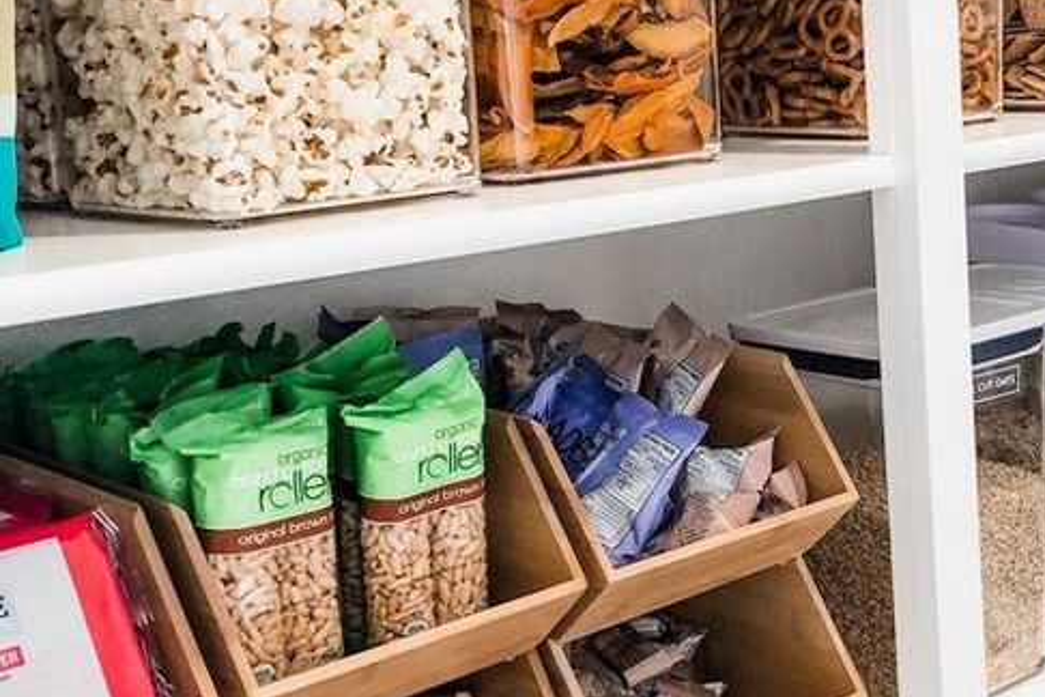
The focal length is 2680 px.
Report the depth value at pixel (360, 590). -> Roughly 129.2 cm from the viewpoint.
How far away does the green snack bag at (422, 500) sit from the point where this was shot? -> Approximately 127.9 cm.
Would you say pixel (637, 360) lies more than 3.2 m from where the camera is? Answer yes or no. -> no
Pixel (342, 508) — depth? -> About 129.1 cm from the camera.
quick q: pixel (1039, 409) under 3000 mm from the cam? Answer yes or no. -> yes
